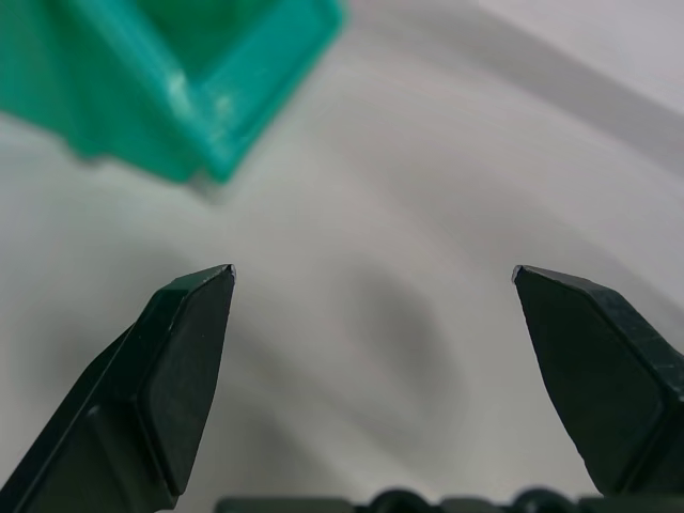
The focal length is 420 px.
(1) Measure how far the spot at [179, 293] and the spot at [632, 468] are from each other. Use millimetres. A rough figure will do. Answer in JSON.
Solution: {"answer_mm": 79}
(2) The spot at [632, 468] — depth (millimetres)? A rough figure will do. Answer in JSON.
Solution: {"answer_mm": 64}
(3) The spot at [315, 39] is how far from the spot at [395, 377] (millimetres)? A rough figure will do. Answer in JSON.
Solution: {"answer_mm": 133}
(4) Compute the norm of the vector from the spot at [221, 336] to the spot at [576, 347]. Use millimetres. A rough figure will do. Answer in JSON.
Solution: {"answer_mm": 70}
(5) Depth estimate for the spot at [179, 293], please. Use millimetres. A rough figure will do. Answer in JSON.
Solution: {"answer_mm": 75}
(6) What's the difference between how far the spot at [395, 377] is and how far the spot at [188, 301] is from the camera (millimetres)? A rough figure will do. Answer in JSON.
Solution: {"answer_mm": 58}
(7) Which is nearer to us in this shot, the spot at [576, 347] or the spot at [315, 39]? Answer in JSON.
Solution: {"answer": "spot at [576, 347]"}
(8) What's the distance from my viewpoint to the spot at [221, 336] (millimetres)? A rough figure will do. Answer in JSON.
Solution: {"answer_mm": 91}
